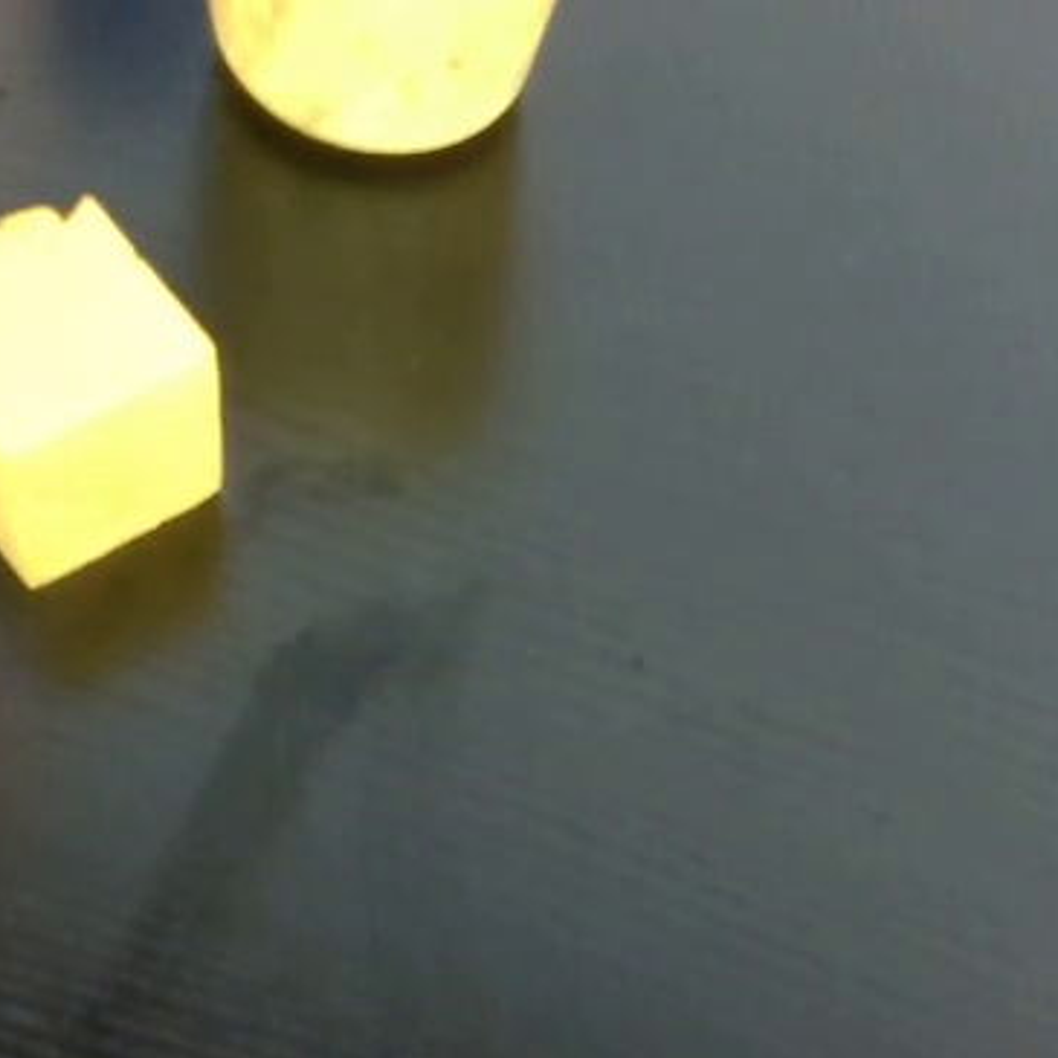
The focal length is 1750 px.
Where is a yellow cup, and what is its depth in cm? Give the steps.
Pixel: (363, 73)
Endpoints: (236, 76), (526, 76)
Apparent span = 526 - 236 = 290 px
Real span ≈ 5.5 cm
Depth = focal length · real span / apparent span = 1750 · 5.5 / 290 = 33.2 cm
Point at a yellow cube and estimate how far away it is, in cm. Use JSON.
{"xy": [56, 378], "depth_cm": 26.2}
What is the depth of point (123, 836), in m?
0.269
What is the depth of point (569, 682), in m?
0.296
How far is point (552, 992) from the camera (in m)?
0.270
